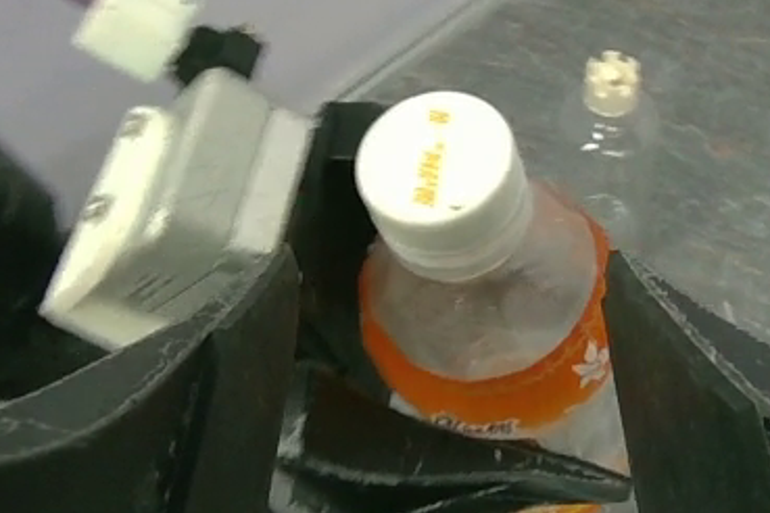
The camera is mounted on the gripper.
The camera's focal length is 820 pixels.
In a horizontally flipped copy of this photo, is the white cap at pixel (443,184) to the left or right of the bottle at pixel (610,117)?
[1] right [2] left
[1] right
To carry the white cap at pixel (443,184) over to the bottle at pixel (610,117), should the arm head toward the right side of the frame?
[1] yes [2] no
[1] yes
